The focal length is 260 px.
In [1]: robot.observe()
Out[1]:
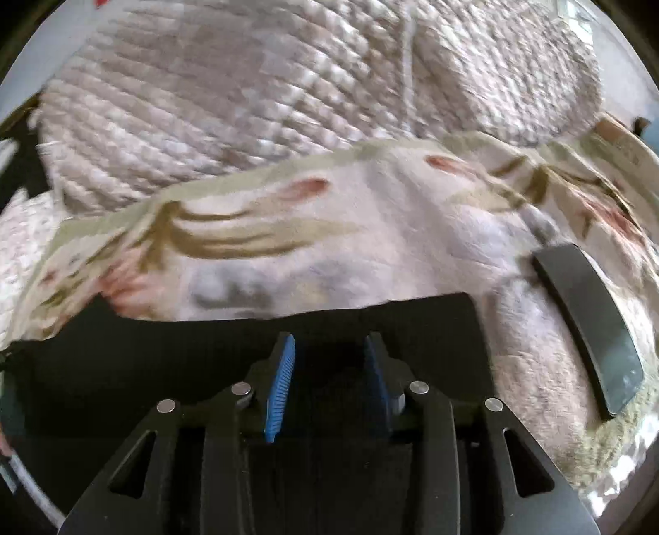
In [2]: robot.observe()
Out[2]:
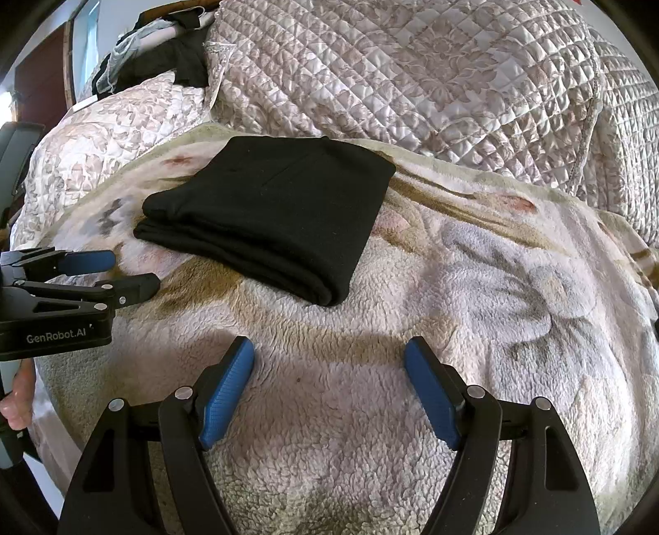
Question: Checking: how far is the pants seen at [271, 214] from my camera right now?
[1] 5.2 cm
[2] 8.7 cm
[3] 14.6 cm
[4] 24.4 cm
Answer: 3

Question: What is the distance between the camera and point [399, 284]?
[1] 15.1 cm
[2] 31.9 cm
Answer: 1

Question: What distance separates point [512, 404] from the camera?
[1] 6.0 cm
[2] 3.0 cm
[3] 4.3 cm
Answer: 1

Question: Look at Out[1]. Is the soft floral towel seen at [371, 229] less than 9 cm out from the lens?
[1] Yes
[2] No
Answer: 2

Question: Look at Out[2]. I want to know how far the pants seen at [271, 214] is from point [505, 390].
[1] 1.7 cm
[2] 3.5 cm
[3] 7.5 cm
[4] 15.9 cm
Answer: 4

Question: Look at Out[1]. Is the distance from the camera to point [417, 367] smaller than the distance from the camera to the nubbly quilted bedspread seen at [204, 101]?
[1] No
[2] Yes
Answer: 2

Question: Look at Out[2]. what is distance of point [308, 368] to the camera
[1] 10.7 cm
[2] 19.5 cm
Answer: 1

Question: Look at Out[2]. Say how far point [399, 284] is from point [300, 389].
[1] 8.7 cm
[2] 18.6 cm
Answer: 1

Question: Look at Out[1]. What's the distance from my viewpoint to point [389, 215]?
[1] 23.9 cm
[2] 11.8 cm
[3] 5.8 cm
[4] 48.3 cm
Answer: 1

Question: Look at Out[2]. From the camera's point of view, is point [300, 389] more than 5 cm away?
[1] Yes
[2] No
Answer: 1

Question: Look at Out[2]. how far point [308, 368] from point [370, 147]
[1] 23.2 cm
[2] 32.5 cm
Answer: 2

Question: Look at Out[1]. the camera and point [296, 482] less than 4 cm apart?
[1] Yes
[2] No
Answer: 2

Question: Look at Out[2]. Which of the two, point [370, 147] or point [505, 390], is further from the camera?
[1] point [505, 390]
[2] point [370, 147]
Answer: 2

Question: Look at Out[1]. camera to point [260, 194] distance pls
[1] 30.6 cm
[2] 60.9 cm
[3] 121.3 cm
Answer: 1

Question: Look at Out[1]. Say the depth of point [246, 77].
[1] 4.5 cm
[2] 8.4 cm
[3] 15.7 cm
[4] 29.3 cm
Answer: 4

